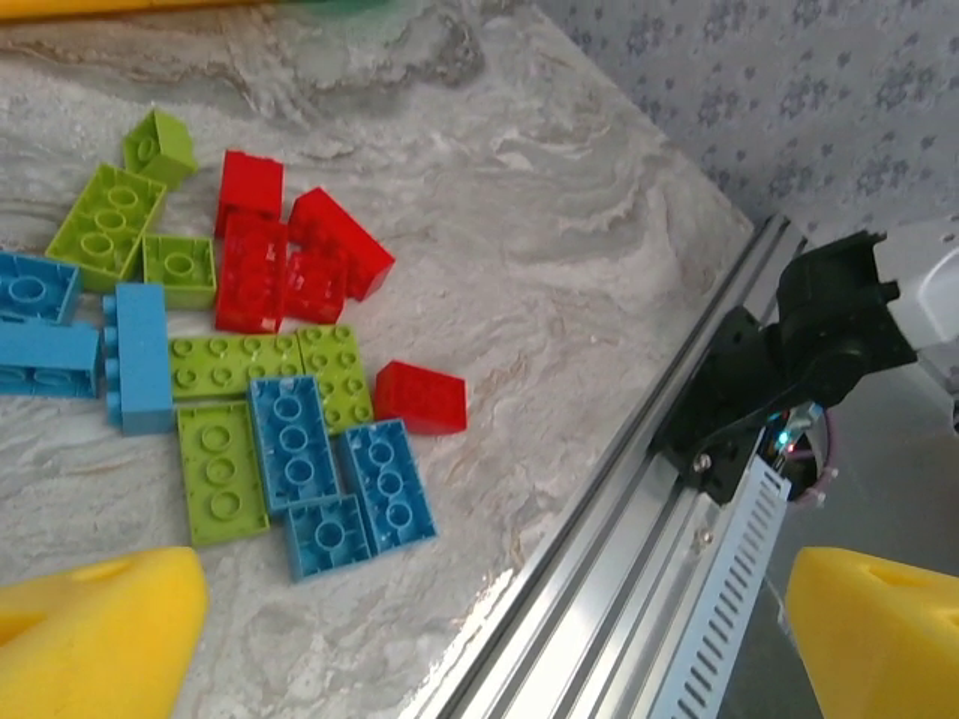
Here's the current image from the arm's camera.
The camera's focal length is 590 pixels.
Side to side, the width of the lime brick near x=98, y=238 is about 3.6 cm.
For the blue brick near x=294, y=453, the width is 3.3 cm.
The estimate for the length of the blue lego near x=135, y=313 is 6.8 cm.
The blue lego near x=135, y=313 sits 26.2 cm from the camera.
The actual length of the blue brick near x=294, y=453 is close to 6.1 cm.
